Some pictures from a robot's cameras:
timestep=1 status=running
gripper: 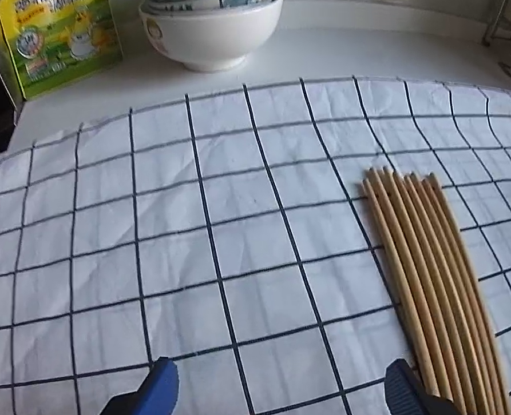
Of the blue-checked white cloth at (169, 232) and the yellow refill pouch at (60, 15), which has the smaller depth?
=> The blue-checked white cloth is the nearer one.
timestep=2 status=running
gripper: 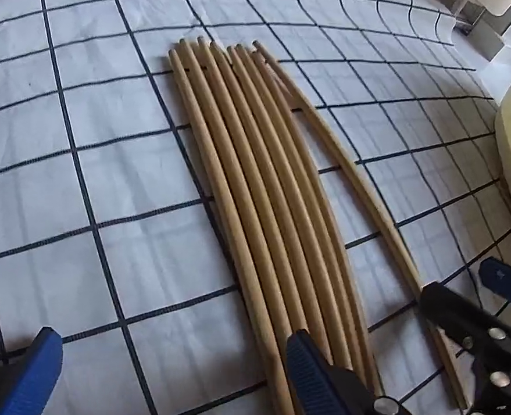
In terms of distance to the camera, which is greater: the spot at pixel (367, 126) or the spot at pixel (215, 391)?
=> I'd go with the spot at pixel (367, 126).
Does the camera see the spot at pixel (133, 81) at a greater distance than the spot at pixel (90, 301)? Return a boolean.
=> true
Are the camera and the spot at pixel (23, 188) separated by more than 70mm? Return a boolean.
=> true
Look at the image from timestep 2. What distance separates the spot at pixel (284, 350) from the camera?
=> The depth is 127mm.
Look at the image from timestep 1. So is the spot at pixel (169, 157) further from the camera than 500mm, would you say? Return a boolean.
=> false
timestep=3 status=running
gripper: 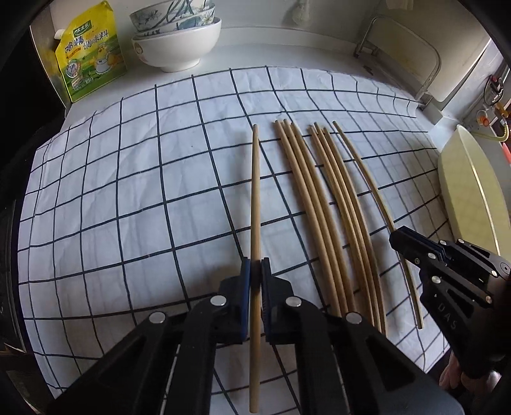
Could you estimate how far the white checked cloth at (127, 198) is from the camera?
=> It's 144mm away.
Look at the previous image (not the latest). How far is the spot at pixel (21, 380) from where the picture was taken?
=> It's roughly 69mm from the lens.
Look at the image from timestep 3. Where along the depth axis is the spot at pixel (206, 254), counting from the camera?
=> Approximately 136mm.
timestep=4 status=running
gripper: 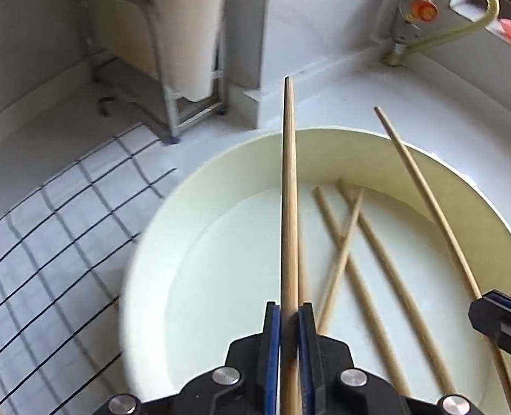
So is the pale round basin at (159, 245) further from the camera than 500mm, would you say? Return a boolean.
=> false
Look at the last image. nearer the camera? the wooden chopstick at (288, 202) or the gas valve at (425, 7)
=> The wooden chopstick, by the look of it.
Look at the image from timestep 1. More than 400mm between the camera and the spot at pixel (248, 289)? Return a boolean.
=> false
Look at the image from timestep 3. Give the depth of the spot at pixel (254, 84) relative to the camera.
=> The spot at pixel (254, 84) sits about 202mm away.
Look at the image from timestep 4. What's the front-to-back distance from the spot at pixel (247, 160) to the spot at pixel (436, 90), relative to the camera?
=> by 209mm
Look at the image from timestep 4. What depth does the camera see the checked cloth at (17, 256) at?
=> It's 263mm away.
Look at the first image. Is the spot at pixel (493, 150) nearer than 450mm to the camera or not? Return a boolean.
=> true
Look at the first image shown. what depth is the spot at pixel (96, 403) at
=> Looks like 152mm.
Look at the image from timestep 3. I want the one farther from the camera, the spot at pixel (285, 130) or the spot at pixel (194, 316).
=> The spot at pixel (285, 130), it's more distant.
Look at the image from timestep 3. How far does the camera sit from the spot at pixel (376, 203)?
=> It's 170mm away.
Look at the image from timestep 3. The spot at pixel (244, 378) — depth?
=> Around 104mm.
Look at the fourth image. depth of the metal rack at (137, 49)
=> Estimated at 303mm.
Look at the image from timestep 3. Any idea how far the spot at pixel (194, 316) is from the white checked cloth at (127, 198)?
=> Somewhere around 130mm.
